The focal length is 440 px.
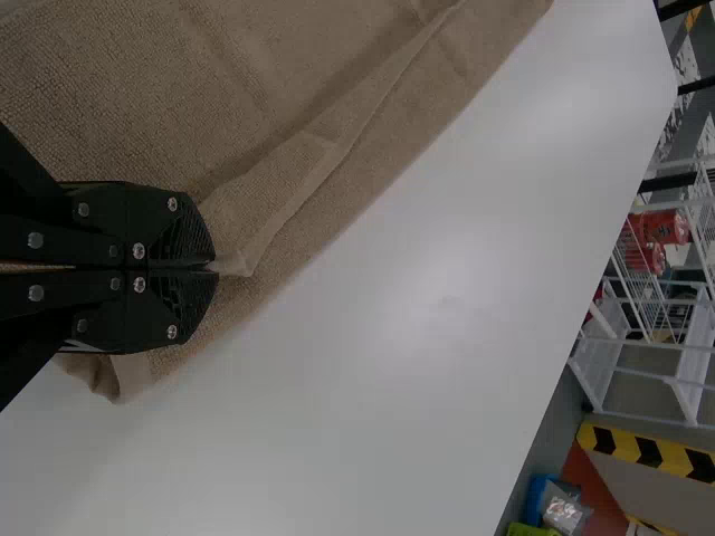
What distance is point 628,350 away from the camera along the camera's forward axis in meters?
2.19

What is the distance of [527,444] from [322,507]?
26.8 cm

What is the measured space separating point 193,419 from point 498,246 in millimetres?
338

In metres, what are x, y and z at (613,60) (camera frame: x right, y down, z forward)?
(0.393, -0.321, 0.681)

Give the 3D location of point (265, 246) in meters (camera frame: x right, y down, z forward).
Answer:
(-0.064, -0.013, 0.292)

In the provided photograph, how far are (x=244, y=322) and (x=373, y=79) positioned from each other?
0.22m

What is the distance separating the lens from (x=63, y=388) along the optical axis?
0.747 ft

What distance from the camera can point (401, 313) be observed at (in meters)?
0.38

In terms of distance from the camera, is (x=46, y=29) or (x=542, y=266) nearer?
(x=46, y=29)

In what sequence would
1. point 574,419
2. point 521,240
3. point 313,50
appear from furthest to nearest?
point 574,419, point 521,240, point 313,50

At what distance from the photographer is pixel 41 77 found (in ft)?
0.74

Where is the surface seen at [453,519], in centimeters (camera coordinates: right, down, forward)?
(8.3, 23.6, 40.3)

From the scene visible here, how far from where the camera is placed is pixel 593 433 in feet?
6.93

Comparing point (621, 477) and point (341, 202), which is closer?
point (341, 202)

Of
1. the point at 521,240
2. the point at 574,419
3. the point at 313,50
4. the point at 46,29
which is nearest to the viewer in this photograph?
the point at 46,29

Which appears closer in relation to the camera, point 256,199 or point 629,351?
point 256,199

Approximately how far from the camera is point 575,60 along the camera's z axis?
1.971 feet

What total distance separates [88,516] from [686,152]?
166.47 inches

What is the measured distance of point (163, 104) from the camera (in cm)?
26.3

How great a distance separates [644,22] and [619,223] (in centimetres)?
39.5

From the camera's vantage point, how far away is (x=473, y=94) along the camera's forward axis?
449mm

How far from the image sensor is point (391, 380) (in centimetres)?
36.5

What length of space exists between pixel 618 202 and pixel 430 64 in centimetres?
41.7
